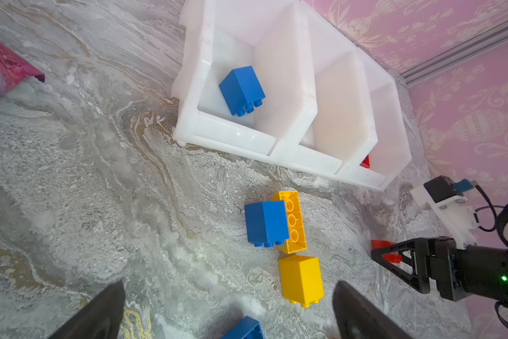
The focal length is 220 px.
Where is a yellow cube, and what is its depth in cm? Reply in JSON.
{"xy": [300, 270], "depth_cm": 22.6}
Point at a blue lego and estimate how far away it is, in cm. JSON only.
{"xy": [240, 87], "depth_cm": 23.5}
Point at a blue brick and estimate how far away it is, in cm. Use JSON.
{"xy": [266, 214], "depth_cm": 21.9}
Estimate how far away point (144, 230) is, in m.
0.184
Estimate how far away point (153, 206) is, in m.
0.192
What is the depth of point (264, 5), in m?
0.254
